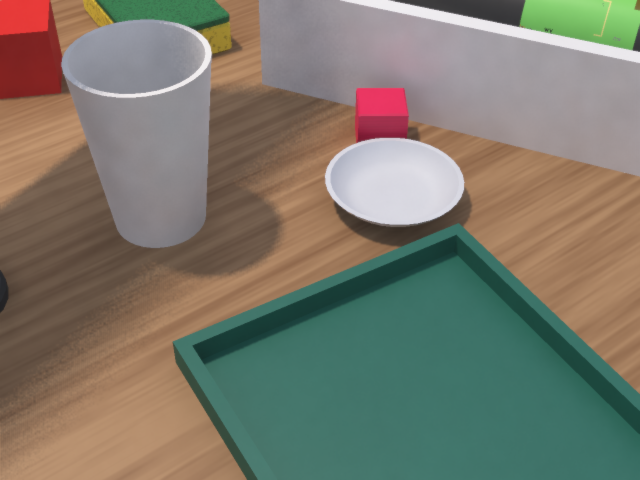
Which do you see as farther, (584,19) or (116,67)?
(584,19)

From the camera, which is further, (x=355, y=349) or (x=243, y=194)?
(x=243, y=194)

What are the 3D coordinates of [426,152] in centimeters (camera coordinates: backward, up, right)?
(-54.5, 5.3, 6.4)

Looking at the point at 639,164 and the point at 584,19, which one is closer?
the point at 639,164

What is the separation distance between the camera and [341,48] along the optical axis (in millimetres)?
578

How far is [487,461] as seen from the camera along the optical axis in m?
0.396

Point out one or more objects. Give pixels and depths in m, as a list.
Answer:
- cup (146, 128): 0.436 m

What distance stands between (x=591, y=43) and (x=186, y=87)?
0.790ft

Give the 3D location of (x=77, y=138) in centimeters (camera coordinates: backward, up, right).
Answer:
(-57.5, 6.5, -15.4)

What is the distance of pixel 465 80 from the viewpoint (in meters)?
0.557

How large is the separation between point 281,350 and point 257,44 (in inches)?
11.66

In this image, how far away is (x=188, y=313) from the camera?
1.523ft

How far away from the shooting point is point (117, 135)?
0.439 m

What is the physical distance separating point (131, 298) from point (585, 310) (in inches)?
9.29

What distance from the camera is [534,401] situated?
0.421m

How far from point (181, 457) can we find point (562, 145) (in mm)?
306

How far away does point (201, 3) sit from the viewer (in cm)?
64.8

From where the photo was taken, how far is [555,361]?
438mm
